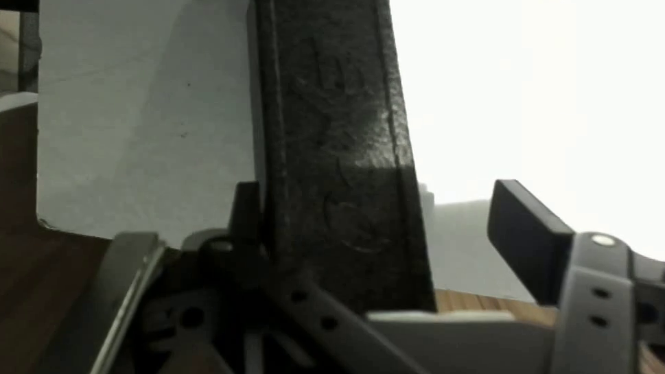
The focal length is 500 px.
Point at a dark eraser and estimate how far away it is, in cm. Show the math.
Pixel: (335, 163)
Edges: (262, 154), (408, 132)
Span in the image = √((408 − 262)² + (154 − 132)²) = 148 px
True span ≈ 4.9 cm
Depth = focal length × true span ÷ span in the image = 500 × 4.9 ÷ 148 = 16.6 cm
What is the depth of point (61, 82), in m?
0.234
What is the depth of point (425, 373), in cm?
7.3
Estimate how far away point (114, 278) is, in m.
0.103
